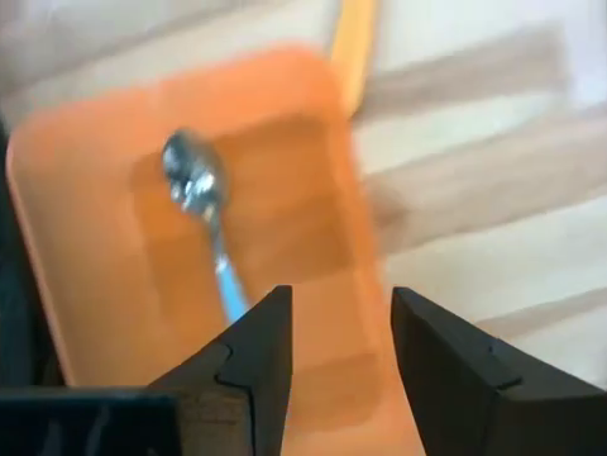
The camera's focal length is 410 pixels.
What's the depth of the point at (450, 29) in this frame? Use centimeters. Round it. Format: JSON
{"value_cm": 20}
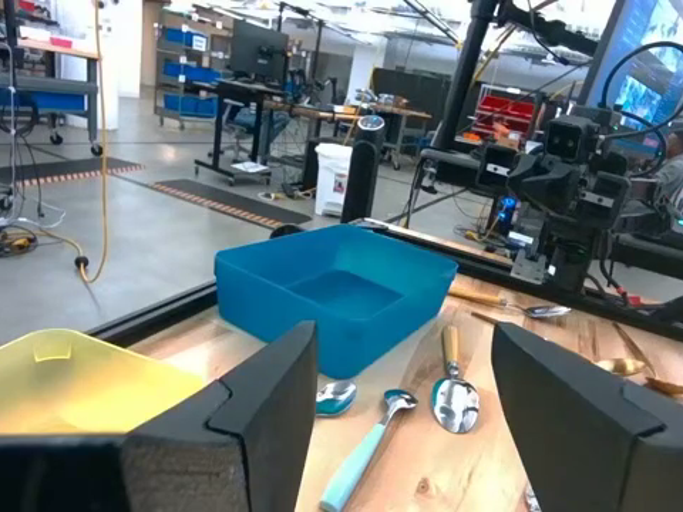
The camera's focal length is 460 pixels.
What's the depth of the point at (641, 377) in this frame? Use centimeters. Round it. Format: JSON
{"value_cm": 51}
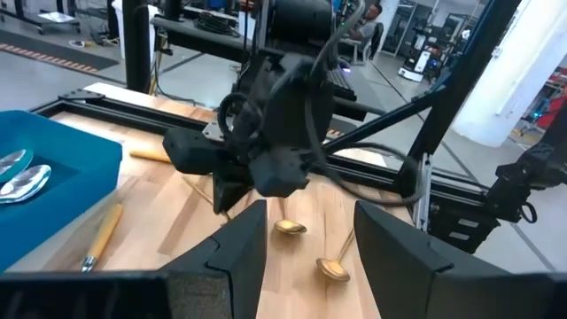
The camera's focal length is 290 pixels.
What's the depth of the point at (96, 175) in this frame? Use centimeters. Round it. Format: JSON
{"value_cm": 37}
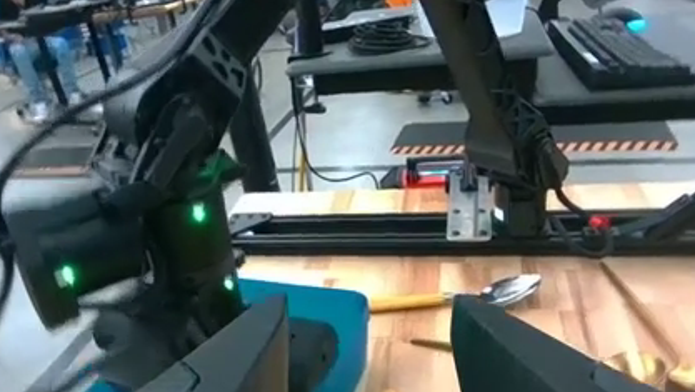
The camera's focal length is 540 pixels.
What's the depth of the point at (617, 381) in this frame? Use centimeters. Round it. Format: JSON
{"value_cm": 7}
